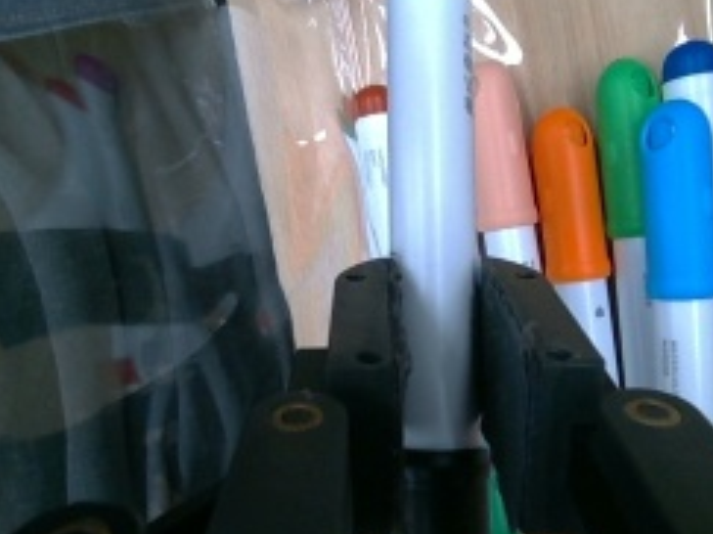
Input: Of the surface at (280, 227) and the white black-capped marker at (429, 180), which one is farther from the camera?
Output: the surface at (280, 227)
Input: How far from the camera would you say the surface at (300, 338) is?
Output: 21.0 centimeters
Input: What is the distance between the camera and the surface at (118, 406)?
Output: 22.5 centimeters
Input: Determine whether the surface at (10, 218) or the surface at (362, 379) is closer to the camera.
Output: the surface at (362, 379)
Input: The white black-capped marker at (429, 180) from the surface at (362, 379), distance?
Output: 4.4 centimeters
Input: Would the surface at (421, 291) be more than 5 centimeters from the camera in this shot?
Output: yes
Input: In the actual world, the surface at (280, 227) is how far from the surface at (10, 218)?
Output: 9.3 centimeters
